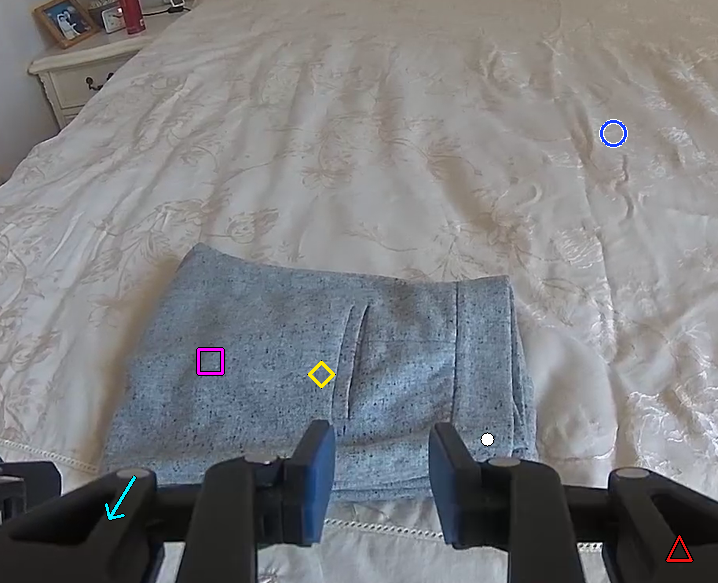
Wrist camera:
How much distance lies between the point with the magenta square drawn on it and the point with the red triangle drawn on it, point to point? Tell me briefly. Around 40.3cm.
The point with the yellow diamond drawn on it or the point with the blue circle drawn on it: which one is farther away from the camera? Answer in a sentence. It's the point with the blue circle drawn on it.
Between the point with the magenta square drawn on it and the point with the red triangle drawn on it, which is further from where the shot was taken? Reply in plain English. Looks like the point with the magenta square drawn on it.
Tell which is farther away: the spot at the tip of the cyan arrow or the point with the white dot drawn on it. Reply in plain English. Looks like the point with the white dot drawn on it.
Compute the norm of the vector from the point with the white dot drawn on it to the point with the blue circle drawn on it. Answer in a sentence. It comes to 51.4cm.
